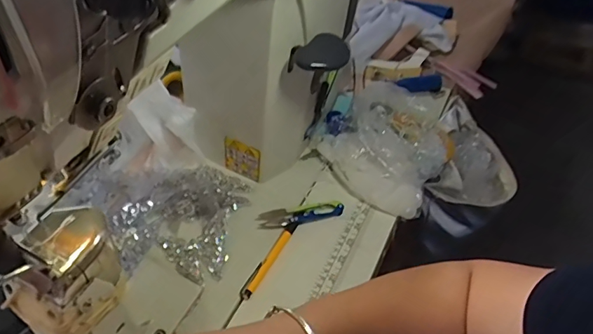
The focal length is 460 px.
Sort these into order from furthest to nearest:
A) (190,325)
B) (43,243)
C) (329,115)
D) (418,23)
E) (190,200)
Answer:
(418,23) → (329,115) → (190,200) → (190,325) → (43,243)

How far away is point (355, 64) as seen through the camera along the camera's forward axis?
774mm

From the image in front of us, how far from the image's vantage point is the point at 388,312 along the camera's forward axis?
0.343 meters

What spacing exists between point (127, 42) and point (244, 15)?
215 mm

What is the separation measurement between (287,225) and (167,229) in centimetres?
13.7

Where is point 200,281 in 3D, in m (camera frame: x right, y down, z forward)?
(-0.102, 0.121, 0.493)

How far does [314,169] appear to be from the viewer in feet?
2.027

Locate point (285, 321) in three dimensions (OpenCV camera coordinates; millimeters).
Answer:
(-7, 104, 312)

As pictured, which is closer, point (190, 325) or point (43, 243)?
point (43, 243)

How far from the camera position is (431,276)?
15.18 inches

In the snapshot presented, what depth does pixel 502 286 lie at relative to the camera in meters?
0.375

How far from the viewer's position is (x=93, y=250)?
32.2 cm

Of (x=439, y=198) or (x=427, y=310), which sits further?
(x=439, y=198)

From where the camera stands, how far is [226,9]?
438 mm

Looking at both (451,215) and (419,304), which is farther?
(451,215)

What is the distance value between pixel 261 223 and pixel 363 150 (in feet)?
0.506

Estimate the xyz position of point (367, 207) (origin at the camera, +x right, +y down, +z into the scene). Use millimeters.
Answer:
(87, 50, 569)

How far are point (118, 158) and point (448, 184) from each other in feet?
1.391

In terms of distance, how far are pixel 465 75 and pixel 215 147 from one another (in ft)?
1.425

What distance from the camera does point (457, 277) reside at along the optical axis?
0.388 meters

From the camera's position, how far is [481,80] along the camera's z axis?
0.782 meters

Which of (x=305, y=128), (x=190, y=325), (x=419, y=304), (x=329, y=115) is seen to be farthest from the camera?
(x=329, y=115)

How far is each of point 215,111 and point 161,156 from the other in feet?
0.368
